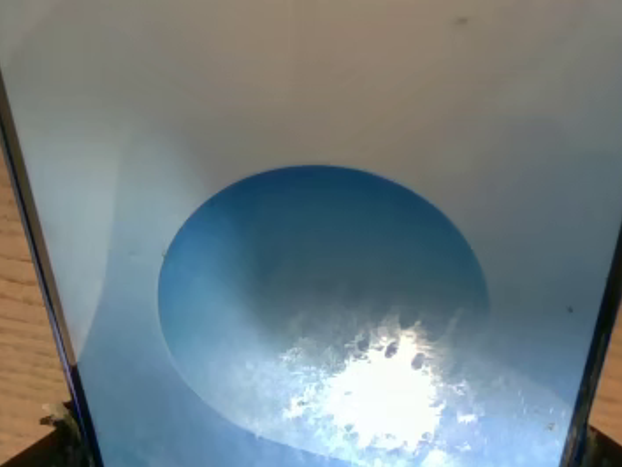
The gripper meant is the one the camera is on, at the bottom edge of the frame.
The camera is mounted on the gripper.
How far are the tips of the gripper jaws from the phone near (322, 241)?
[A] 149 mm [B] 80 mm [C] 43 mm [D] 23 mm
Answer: [C] 43 mm
